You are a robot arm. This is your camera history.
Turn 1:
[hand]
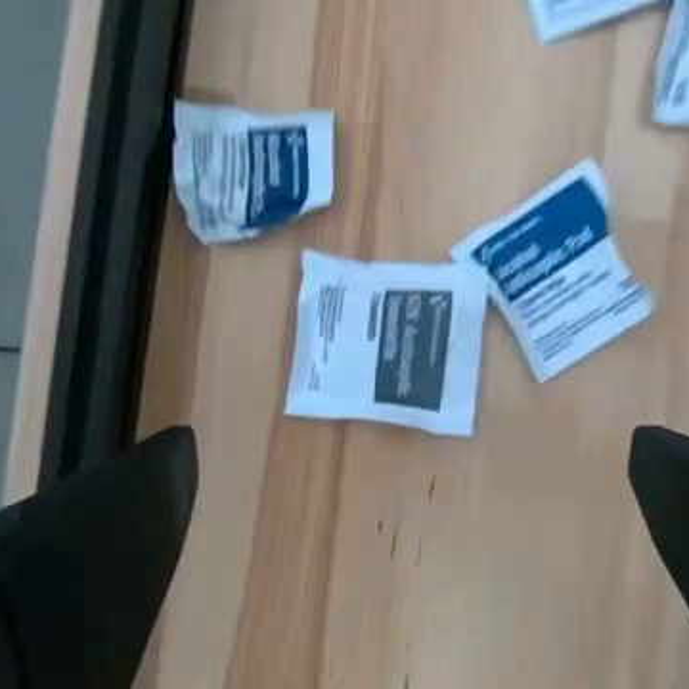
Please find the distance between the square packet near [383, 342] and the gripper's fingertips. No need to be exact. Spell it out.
Seventy-eight millimetres.
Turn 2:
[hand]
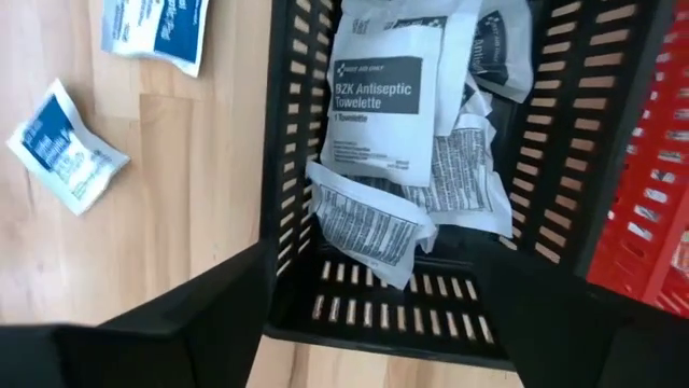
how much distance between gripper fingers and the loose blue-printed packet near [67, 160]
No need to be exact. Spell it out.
One hundred sixty-five millimetres.
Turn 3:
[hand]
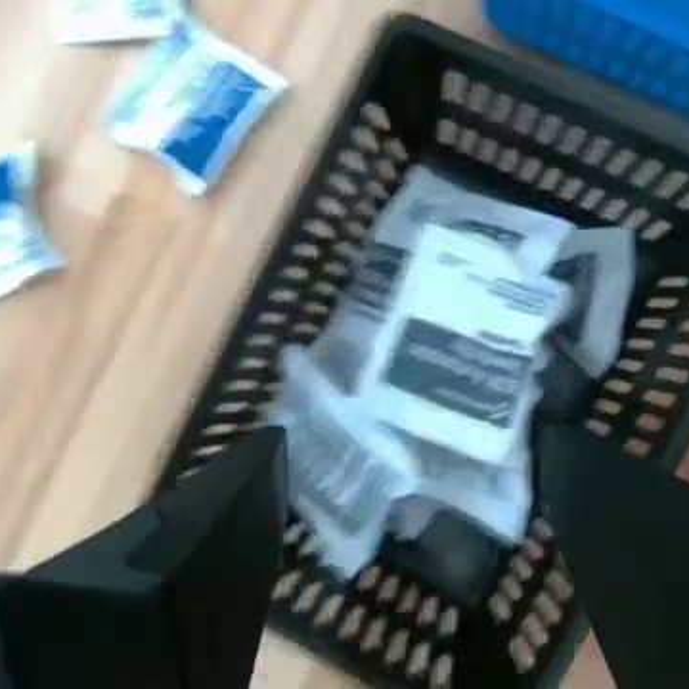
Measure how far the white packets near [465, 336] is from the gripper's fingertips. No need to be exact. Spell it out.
Sixty-six millimetres.
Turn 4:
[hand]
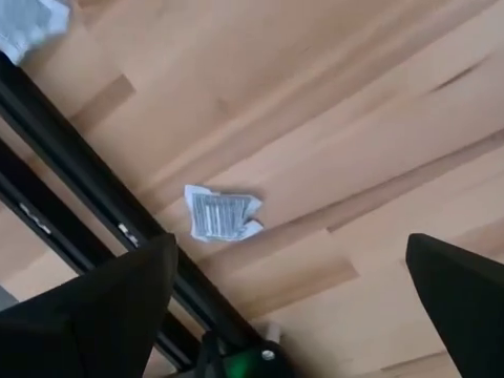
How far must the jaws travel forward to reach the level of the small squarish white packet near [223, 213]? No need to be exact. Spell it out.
One hundred thirteen millimetres.
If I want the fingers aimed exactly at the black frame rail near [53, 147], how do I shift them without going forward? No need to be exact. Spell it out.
Left: one hundred forty-four millimetres; up: ten millimetres.
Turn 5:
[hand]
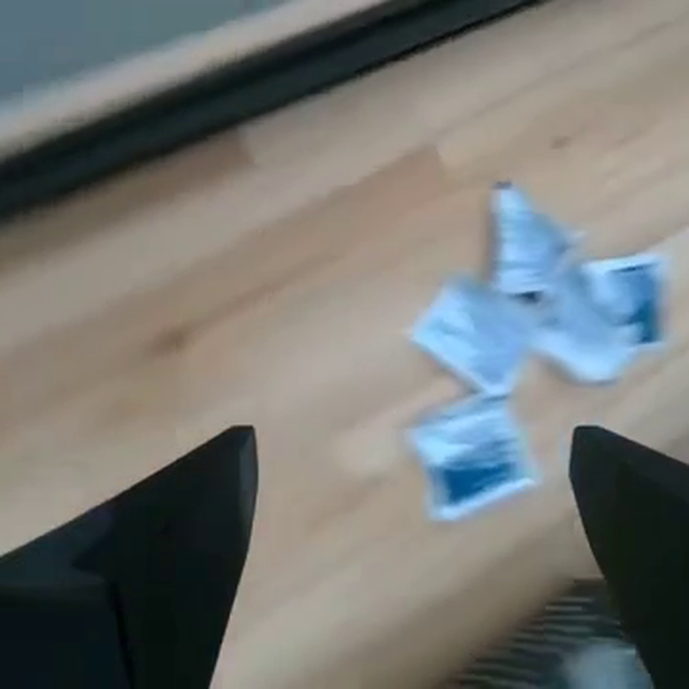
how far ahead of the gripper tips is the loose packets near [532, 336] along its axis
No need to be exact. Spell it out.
One hundred seventy millimetres.
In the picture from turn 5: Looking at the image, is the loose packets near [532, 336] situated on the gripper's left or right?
Right.
